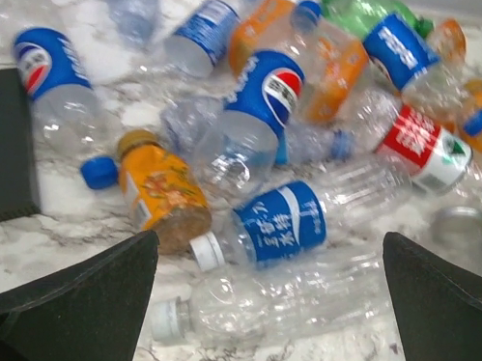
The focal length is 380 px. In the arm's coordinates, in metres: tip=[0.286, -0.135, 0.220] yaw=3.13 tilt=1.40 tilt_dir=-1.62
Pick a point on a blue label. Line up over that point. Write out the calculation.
Blue label: at (44, 53)
Going straight down, the gripper lands at: (233, 330)
Offset right in the image: about -0.199 m
Offset up in the image: about 0.236 m
Image right, in the arm's axes = (cos(yaw), sin(yaw)) = (cos(3.13), sin(3.13)) = (-1.000, 0.012)
Image up, in the arm's axes = (-sin(yaw), cos(yaw)) = (-0.012, -1.000)
Move = offset right * image right + offset up * image up = -0.199 * (-1.000, 0.012) + 0.236 * (-0.012, -1.000) = (0.196, -0.238) m
Goal = tip + move = (0.286, -0.135) + (0.196, -0.238) = (0.482, -0.373) m
Distance to move = sqrt(0.196^2 + (-0.238)^2) = 0.308 m
Lined up to begin with (within 0.02 m)? 0.308 >= 0.02, so no
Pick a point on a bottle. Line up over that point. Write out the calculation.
Bottle: at (164, 198)
Going straight down, the gripper lands at: (233, 330)
Offset right in the image: about -0.064 m
Offset up in the image: about 0.090 m
Image right, in the arm's axes = (cos(yaw), sin(yaw)) = (cos(3.13), sin(3.13)) = (-1.000, 0.012)
Image up, in the arm's axes = (-sin(yaw), cos(yaw)) = (-0.012, -1.000)
Move = offset right * image right + offset up * image up = -0.064 * (-1.000, 0.012) + 0.090 * (-0.012, -1.000) = (0.063, -0.091) m
Goal = tip + move = (0.286, -0.135) + (0.063, -0.091) = (0.349, -0.226) m
Distance to move = sqrt(0.063^2 + (-0.091)^2) = 0.111 m
Lined up to begin with (within 0.02 m)? 0.111 >= 0.02, so no
